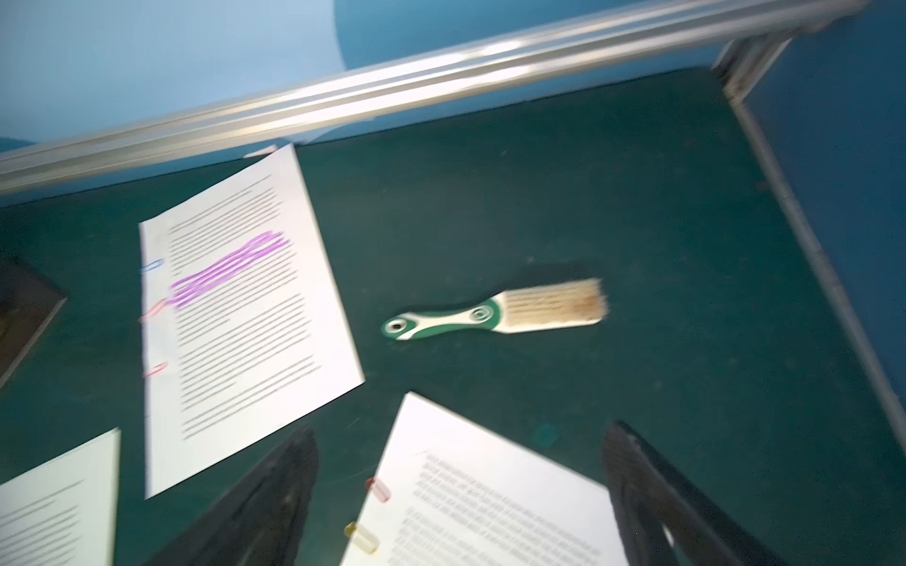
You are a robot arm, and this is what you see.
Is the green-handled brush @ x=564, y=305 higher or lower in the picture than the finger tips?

higher

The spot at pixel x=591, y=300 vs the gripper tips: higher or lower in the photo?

higher

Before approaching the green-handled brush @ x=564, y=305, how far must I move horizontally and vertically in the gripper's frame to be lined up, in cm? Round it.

right by 9 cm / down by 5 cm

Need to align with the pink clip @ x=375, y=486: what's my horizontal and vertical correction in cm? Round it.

left by 7 cm / down by 18 cm

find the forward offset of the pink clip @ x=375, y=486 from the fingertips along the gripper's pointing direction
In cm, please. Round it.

9 cm

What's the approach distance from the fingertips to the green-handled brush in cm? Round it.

15 cm

